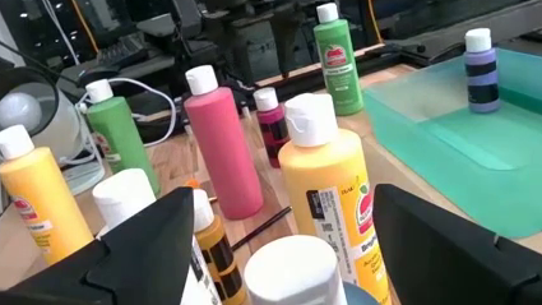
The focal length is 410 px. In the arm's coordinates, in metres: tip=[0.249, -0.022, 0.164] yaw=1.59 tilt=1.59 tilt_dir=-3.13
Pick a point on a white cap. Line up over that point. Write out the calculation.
White cap: at (292, 280)
Spot straight below the gripper: (320, 293)
Error right in the image ≈ -0.007 m
Error up in the image ≈ 0.004 m
Image right, in the arm's axes = (cos(yaw), sin(yaw)) = (cos(1.59), sin(1.59)) = (-0.019, 1.000)
Image up, in the arm's axes = (-sin(yaw), cos(yaw)) = (-1.000, -0.019)
Move = error right * image right + error up * image up = -0.007 * (-0.019, 1.000) + 0.004 * (-1.000, -0.019) = (-0.004, -0.007) m
Target = tip + move = (0.249, -0.022) + (-0.004, -0.007) = (0.245, -0.029) m
Distance to move = sqrt((-0.004)^2 + (-0.007)^2) = 0.008 m
Lined up already (within 0.02 m)? 0.008 < 0.02, so yes
